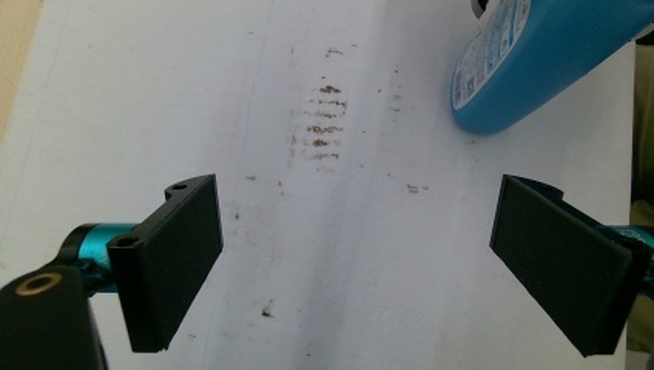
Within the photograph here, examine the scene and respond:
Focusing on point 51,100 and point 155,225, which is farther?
point 51,100

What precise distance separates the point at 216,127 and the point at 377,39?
0.493 ft

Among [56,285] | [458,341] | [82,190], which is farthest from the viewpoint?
[82,190]

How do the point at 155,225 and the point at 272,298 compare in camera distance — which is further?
the point at 272,298

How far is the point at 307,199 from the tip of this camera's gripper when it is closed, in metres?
0.147

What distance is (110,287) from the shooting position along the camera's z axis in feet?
0.239

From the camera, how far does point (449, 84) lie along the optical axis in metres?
0.269

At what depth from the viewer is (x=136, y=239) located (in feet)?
0.226

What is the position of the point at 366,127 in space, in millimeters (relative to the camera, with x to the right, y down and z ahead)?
(31, -46, 266)

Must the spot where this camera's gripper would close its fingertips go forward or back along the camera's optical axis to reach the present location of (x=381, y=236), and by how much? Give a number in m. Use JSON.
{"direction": "forward", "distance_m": 0.139}

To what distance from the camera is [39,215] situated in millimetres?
266

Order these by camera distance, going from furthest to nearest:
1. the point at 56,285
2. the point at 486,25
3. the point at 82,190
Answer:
1. the point at 82,190
2. the point at 486,25
3. the point at 56,285

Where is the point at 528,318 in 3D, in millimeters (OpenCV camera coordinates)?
(145, 96, 239)

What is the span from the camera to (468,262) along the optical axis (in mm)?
247

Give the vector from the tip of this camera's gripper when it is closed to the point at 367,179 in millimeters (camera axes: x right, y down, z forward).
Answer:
(22, -12, 146)

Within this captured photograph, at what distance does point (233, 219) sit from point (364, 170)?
0.108 metres

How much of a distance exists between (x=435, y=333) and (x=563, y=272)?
0.612ft

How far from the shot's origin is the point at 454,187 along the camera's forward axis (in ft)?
0.839

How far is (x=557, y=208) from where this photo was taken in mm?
80

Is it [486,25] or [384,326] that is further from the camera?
[384,326]

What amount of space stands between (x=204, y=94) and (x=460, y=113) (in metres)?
0.203

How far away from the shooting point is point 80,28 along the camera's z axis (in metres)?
0.289

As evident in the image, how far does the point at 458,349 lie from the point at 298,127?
0.667 feet

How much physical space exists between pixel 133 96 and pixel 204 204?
23.5 cm

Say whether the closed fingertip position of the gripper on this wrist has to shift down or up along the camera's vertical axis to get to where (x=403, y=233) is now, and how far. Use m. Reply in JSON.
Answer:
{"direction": "down", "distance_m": 0.029}

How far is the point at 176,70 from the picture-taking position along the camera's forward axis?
27.9 centimetres

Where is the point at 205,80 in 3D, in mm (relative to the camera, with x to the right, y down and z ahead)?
(-101, -86, 277)
